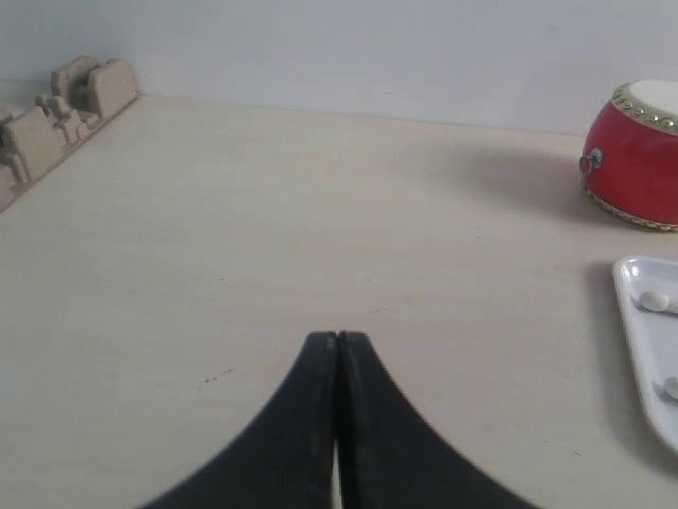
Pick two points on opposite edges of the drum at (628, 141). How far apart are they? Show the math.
Physical size ≈ 12.7 cm
Edges: (628, 84), (628, 220)
Size in the image = 220 − 84 = 136 px
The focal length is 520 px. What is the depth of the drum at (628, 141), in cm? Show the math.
Depth = focal length × physical size / size in the image = 520 × 12.7 / 136 = 48.6 cm
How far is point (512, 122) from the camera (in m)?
0.661
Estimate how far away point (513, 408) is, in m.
0.319
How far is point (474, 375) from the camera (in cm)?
33.8
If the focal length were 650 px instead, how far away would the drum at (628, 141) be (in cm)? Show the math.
Depth = focal length × physical size / size in the image = 650 × 12.7 / 136 = 60.7 cm
